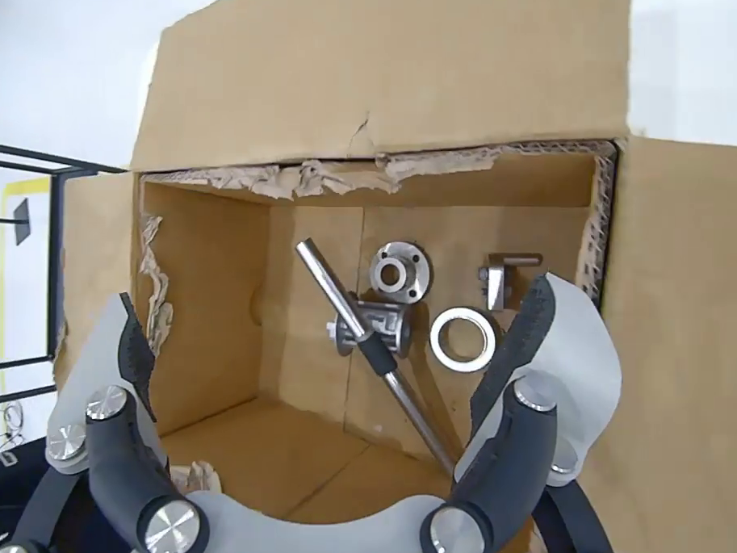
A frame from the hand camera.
Does the round flange @ (x=400, y=270) measure less than 86 millimetres from side to side?
Yes
Any idea how far the long metal rod @ (x=342, y=302) is from the round flange @ (x=400, y=270)? Roughly is fine. Say it as you would aloud.
Fifty-nine millimetres
